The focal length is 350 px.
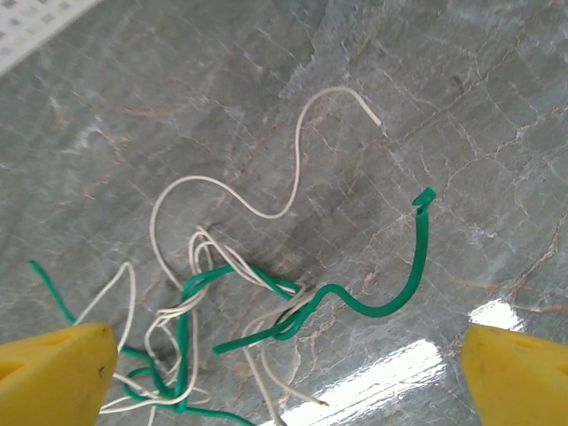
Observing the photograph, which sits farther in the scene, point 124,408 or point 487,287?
point 124,408

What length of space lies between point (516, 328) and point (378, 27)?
164mm

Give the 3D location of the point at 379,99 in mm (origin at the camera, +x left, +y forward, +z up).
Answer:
(-46, 175, 56)

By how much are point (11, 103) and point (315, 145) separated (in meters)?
0.19

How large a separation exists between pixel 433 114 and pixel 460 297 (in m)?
0.09

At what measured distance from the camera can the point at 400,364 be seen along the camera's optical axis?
17.7 cm

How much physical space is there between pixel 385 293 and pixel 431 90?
0.10 m

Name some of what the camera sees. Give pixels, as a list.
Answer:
- white cable (270,216)
- green cable (381,311)

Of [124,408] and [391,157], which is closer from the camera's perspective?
[391,157]

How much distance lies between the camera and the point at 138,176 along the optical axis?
7.85 inches

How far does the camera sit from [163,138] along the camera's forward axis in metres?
0.20

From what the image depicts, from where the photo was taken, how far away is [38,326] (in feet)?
0.70

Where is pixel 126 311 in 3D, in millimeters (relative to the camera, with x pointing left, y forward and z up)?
(95, 204, -60)

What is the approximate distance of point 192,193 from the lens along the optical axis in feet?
0.64

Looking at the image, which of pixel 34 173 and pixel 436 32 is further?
pixel 34 173

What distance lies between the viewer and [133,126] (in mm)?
199

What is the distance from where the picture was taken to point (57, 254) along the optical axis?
0.691 ft

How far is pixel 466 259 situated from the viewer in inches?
6.70
